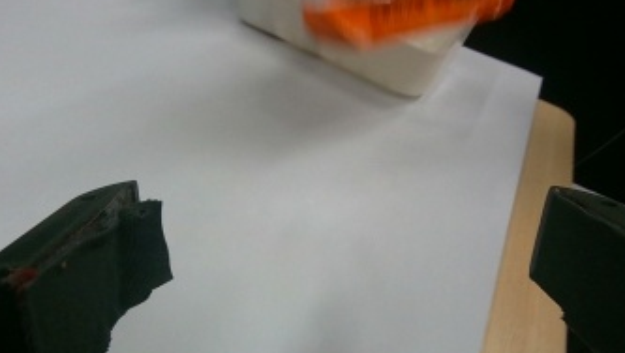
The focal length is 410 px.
| Euclidean the point at <207, 203>–the shallow cream plastic tray @ <391, 53> | 22.1cm |
| Euclidean the point at <192, 241>–the point at <94, 344> | 15.4cm |
| Euclidean the point at <353, 55>–the point at <417, 57> | 6.0cm |
| Euclidean the point at <57, 91>–the point at <87, 130> | 5.1cm |
| farther item, the point at <94, 344> vs the point at <87, 130> | The point at <87, 130> |
| farther target (the point at <207, 203>, the shallow cream plastic tray @ <391, 53>) | The shallow cream plastic tray @ <391, 53> |
